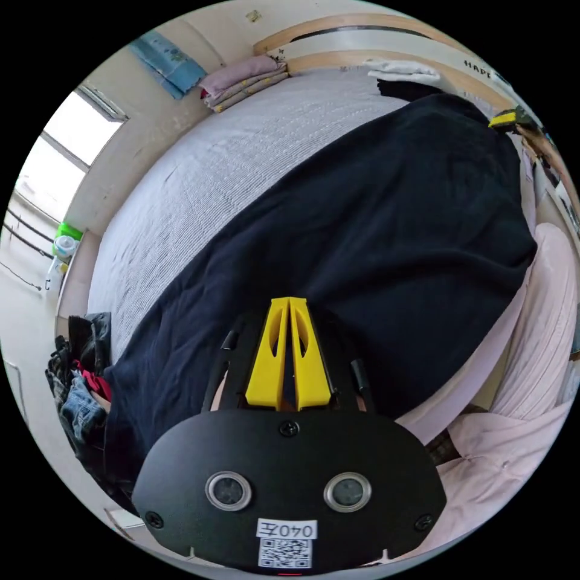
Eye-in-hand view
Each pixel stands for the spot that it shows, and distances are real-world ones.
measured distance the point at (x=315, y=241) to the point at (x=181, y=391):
24.1cm
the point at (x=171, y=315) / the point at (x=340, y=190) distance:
27.5cm
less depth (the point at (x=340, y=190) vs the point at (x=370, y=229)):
The point at (x=370, y=229)
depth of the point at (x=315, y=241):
15.8cm
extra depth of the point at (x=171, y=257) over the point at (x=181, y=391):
13.4cm
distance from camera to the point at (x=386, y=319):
11.7cm
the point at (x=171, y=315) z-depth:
21.0cm
